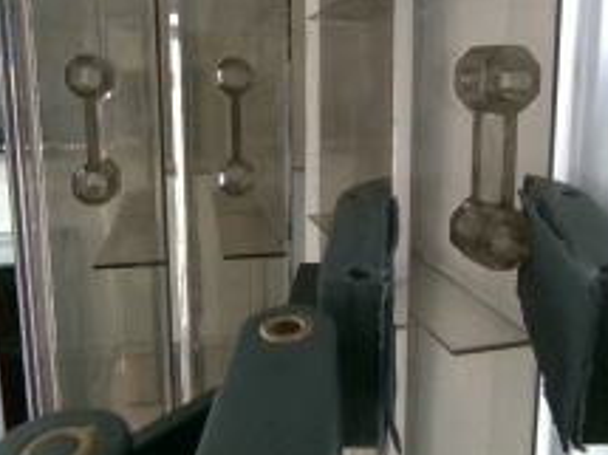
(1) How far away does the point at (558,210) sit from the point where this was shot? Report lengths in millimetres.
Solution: around 81 millimetres
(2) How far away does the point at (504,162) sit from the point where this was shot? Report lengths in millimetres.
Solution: around 86 millimetres
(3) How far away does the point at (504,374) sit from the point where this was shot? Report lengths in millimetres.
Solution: around 99 millimetres
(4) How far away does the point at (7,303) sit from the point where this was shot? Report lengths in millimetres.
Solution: around 1347 millimetres
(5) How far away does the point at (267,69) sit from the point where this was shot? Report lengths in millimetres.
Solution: around 164 millimetres
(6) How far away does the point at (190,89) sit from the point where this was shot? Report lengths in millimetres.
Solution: around 162 millimetres
